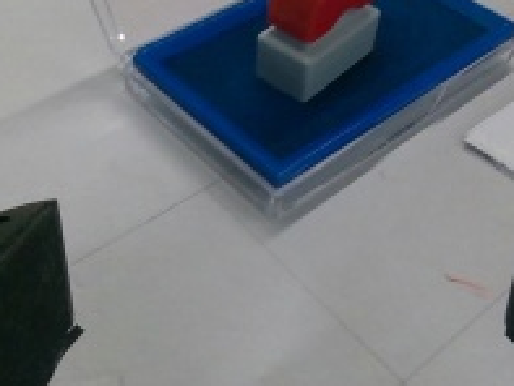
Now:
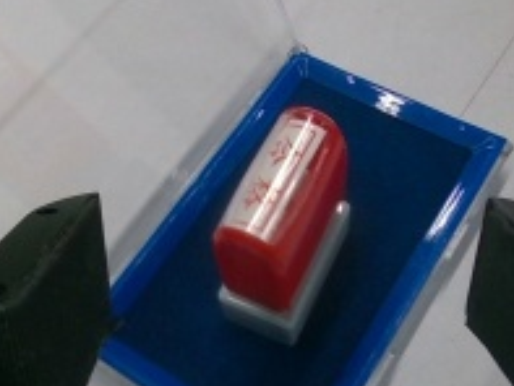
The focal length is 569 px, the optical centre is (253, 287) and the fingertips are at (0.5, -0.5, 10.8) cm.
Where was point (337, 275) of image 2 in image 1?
[355, 72]
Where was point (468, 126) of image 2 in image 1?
[491, 14]
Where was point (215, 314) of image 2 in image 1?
[249, 73]
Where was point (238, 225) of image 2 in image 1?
out of view
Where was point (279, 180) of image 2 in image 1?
out of view
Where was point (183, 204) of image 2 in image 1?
out of view
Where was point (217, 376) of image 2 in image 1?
[235, 105]
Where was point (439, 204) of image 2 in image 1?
[449, 53]
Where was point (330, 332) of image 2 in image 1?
[336, 102]
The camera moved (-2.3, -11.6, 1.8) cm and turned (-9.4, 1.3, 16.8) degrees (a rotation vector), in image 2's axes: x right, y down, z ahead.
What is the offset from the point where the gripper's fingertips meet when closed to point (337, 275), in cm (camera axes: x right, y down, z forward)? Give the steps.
Match in image 1: (355, 72)
Lens distortion: small
With the camera's turn undone = (355, 72) rotated by (9.4, -1.3, -16.8) degrees = (264, -62)
Shift in y = -62 − 275 = -337 px
Pixels from centre = -62 − 287 = -349 px
Depth = (focal length × move down − pixels from centre × move ahead) / shift = (569 × (-11.6) − (-349) × 1.8) / (-337) = (-6600.4 − (-628.2)) / (-337) = -5972.2 / (-337) = 17.7 cm
Right of the camera = (x − centre x) × depth / focal length = (337 − 253) × 17.7 / 569 = 2.6 cm
Down from the camera = (y − centre y) × depth / focal length = (275 − 287) × 17.7 / 569 = -0.4 cm
From the fingertips = (right, down, depth) − fingertips = (2.6, -0.4, 17.7) − (0.5, -0.5, 10.8) = (2.1, 0.1, 6.9) cm
Between the fingers? no
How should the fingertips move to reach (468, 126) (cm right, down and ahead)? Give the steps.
Match in image 1: (491, 14)
Lens distortion: small
With the camera's turn undone = (491, 14) rotated by (9.4, -1.3, -16.8) degrees = (389, -172)
Shift in y = -172 − 126 = -298 px
Pixels from centre = -172 − 287 = -459 px
Depth = (focal length × move down − pixels from centre × move ahead) / shift = (569 × (-11.6) − (-459) × 1.8) / (-298) = (-6600.4 − (-826.2)) / (-298) = -5774.2 / (-298) = 19.4 cm
Right of the camera = (x − centre x) × depth / focal length = (468 − 253) × 19.4 / 569 = 7.3 cm
Down from the camera = (y − centre y) × depth / focal length = (126 − 287) × 19.4 / 569 = -5.5 cm
From the fingertips = (right, down, depth) − fingertips = (7.3, -5.5, 19.4) − (0.5, -0.5, 10.8) = (6.8, -5.0, 8.6) cm
Between the fingers? no
